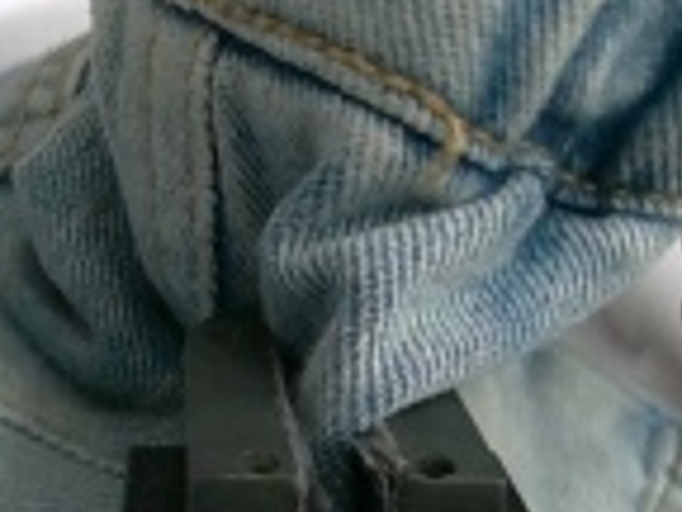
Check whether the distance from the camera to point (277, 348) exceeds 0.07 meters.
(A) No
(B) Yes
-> (B)
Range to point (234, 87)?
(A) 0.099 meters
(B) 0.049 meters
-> (A)
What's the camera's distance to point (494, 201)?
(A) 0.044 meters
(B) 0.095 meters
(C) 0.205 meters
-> (B)
